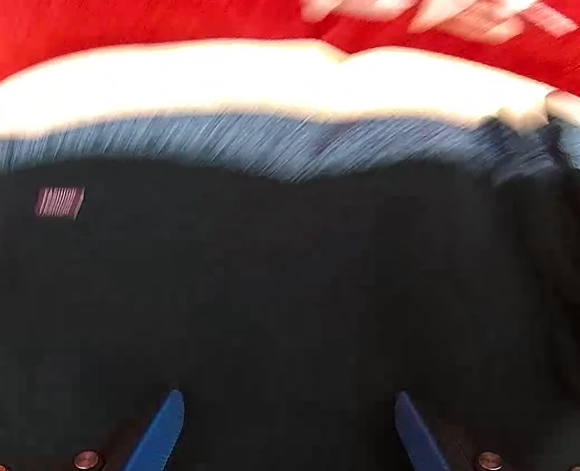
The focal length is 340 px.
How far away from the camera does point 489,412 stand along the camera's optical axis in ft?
0.345

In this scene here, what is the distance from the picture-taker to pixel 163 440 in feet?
0.275

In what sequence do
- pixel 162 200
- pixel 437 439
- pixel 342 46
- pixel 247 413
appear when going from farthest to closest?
pixel 342 46
pixel 162 200
pixel 247 413
pixel 437 439

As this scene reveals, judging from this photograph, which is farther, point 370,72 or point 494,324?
point 370,72

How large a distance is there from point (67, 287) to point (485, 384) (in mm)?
180

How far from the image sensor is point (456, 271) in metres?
0.136

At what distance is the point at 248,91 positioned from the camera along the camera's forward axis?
19.5cm

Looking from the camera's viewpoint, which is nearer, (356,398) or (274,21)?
(356,398)

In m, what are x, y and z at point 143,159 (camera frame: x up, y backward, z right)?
(0.041, -0.163, -0.074)

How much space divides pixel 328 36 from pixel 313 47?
1.2 centimetres

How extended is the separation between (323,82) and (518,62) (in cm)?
13.6

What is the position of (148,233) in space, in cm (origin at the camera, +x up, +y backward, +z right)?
(0.3, -14.3, -6.2)

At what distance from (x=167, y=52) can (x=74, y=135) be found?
0.267 ft

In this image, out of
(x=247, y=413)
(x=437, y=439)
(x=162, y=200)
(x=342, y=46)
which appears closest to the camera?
(x=437, y=439)

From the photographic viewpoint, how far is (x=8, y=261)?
128 millimetres

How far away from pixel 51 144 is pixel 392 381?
221 mm

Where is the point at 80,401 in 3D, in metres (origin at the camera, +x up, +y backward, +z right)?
(-0.062, -0.107, -0.085)

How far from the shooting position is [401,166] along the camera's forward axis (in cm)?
16.5

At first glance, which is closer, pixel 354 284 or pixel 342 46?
pixel 354 284

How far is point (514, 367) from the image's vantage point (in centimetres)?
11.4

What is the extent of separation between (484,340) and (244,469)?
10.8cm

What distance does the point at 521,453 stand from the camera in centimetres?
9.4

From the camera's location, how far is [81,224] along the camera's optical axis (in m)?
0.141
